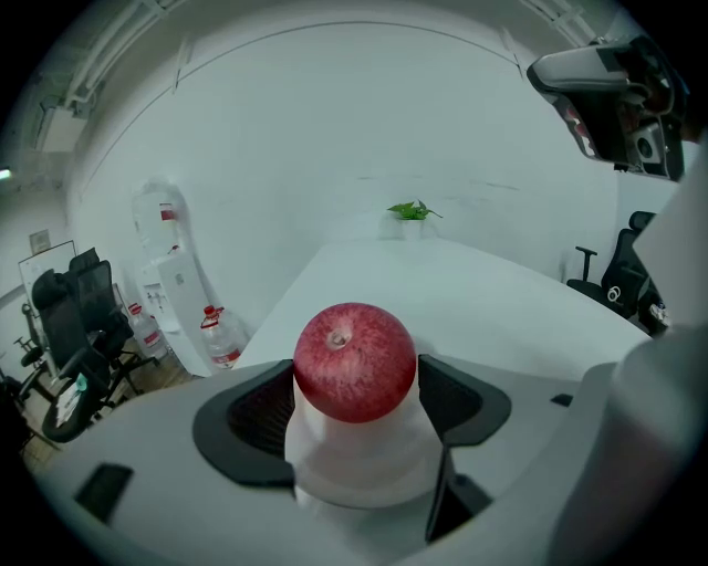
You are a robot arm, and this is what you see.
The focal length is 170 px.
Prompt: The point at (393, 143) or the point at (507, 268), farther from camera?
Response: Looks like the point at (393, 143).

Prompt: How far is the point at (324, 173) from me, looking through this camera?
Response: Roughly 72.0 centimetres.

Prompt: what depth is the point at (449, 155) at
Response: Roughly 68.3 centimetres.

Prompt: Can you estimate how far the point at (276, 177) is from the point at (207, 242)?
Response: Around 59.1 centimetres.

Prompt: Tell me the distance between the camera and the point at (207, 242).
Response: Around 81.0 centimetres.

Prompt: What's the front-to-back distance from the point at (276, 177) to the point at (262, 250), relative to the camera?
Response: Something like 14.1 centimetres.

